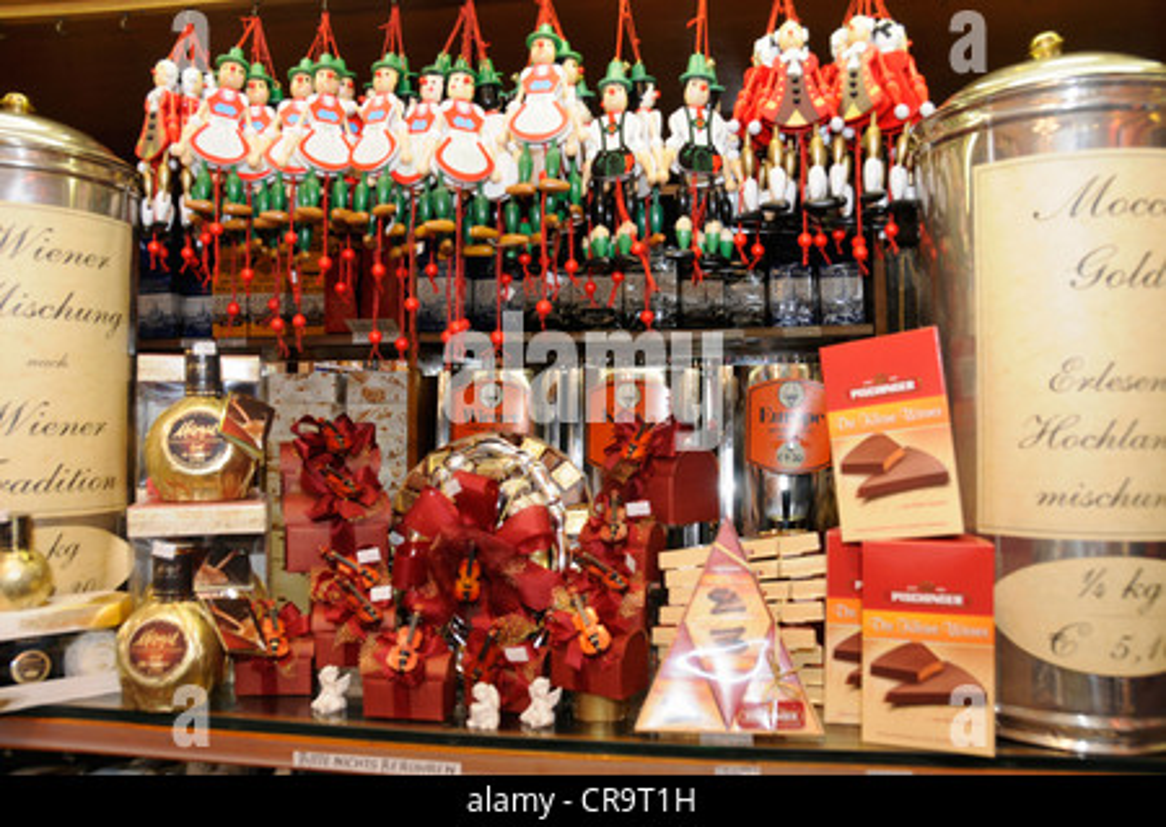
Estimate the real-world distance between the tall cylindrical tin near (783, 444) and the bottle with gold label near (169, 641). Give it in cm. They're about 72.6 centimeters apart.
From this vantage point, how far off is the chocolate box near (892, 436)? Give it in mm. The camera is 994 millimeters from the chocolate box near (892, 436).
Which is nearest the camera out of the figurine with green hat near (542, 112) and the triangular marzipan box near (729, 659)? The nearer one is the triangular marzipan box.
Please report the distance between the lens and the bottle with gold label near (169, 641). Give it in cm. Somewhere near 101.2 centimeters.
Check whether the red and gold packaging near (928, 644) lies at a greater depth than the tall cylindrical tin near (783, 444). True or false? false
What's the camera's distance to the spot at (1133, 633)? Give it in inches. Maybe 36.4 inches.
